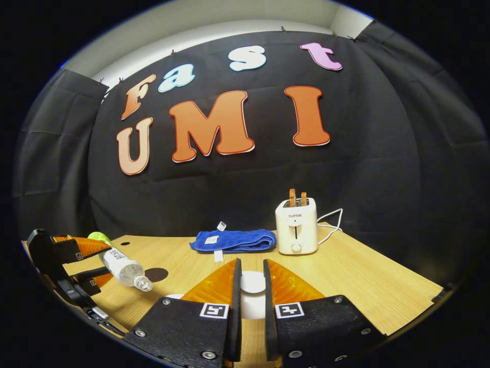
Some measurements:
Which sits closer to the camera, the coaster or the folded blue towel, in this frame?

The coaster is closest.

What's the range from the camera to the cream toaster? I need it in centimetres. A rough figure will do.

It's about 39 centimetres away.

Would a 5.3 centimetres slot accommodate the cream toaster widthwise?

No.

